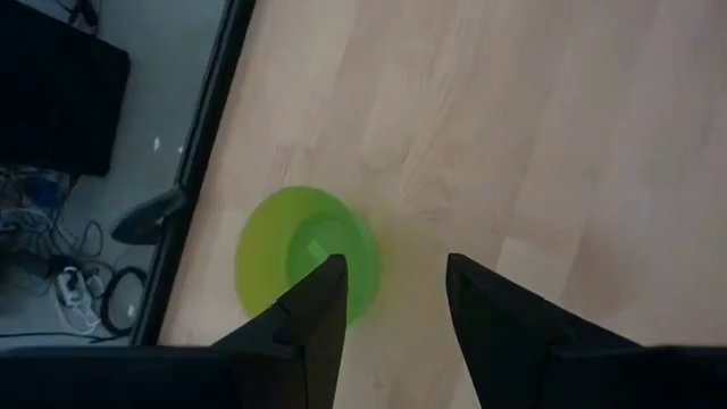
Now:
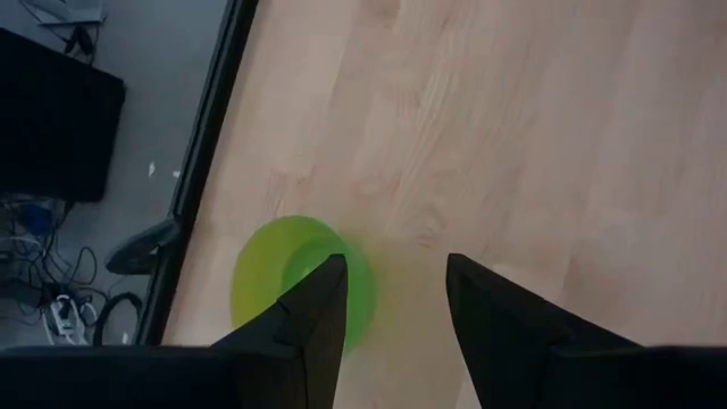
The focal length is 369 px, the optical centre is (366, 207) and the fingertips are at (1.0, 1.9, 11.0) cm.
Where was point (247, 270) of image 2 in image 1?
[252, 242]
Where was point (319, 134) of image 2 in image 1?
[327, 106]
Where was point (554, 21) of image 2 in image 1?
out of view
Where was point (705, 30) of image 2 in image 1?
out of view
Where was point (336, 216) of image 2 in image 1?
[343, 187]
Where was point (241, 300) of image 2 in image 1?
[246, 273]
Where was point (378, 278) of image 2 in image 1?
[383, 251]
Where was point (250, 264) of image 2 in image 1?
[255, 235]
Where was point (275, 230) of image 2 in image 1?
[281, 200]
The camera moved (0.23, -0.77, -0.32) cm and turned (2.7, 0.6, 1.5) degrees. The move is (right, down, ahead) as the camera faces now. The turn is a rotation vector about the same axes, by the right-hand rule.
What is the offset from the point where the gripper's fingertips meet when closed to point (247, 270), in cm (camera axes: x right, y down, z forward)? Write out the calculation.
Same point in image 1: (252, 242)
Lens distortion: small
With the camera's turn undone = (252, 242) rotated by (-2.7, -0.6, -1.5) degrees = (248, 263)
Disparity in y = 263 - 270 = -7 px, too small to triangulate
Estimated depth ~ 30.5 cm
Right of the camera = (x - centre x) * depth / focal length = (247 - 366) * 30.5 / 369 = -9.8 cm
Down from the camera = (y - centre y) * depth / focal length = (270 - 207) * 30.5 / 369 = 5.2 cm
From the fingertips = (right, down, depth) - fingertips = (-9.8, 5.2, 30.5) - (1.0, 1.9, 11.0) = (-10.8, 3.3, 19.5) cm
If I closed now, would that point be between the fingertips? no
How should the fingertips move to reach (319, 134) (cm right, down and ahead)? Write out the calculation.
Same point in image 1: (327, 106)
Lens distortion: small
With the camera's turn undone = (327, 106) rotated by (-2.7, -0.6, -1.5) degrees = (321, 125)
Disparity in y = 125 - 134 = -9 px, too small to triangulate
Estimated depth ~ 33.7 cm
Right of the camera = (x - centre x) * depth / focal length = (319 - 366) * 33.7 / 369 = -4.3 cm
Down from the camera = (y - centre y) * depth / focal length = (134 - 207) * 33.7 / 369 = -6.7 cm
From the fingertips = (right, down, depth) - fingertips = (-4.3, -6.7, 33.7) - (1.0, 1.9, 11.0) = (-5.3, -8.6, 22.7) cm
If I closed now, would that point be between the fingertips? no
